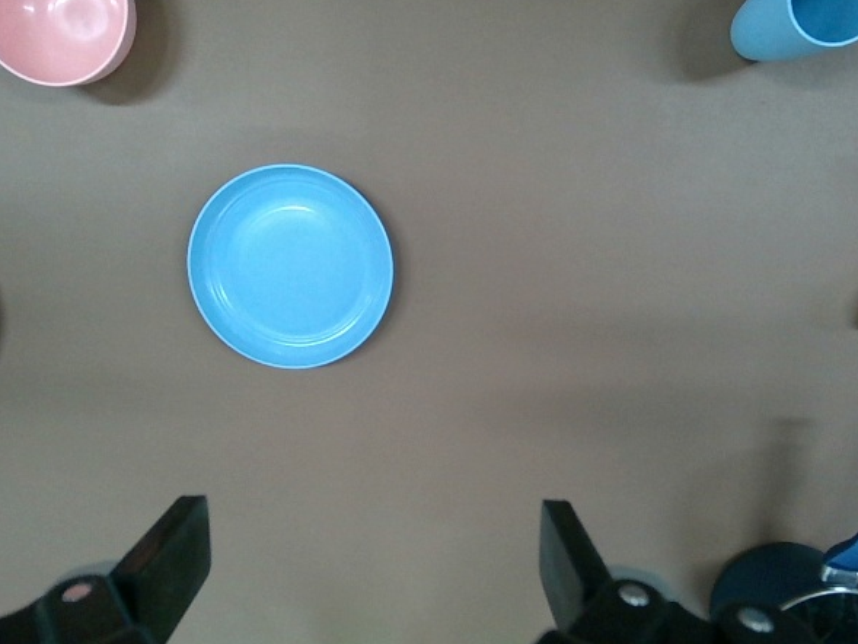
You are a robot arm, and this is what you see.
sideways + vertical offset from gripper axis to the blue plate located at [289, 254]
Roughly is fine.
111 mm left, then 67 mm up
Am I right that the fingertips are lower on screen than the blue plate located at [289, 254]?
yes
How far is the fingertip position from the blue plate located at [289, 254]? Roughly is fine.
about 423 mm
